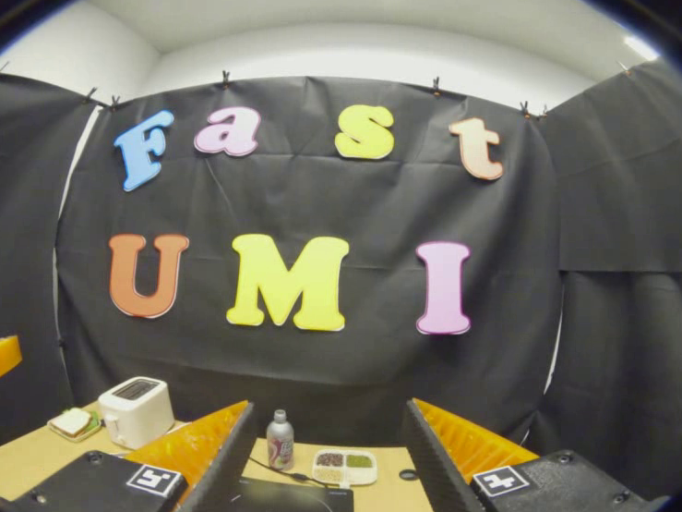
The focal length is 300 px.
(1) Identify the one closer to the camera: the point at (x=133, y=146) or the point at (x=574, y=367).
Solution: The point at (x=574, y=367).
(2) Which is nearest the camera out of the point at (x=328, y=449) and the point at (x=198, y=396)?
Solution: The point at (x=328, y=449).
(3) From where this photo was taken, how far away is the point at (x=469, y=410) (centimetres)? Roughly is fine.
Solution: 75 cm.
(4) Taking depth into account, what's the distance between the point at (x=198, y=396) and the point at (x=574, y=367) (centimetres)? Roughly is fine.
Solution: 117 cm.
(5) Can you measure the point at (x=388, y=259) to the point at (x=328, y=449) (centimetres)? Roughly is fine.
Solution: 63 cm.
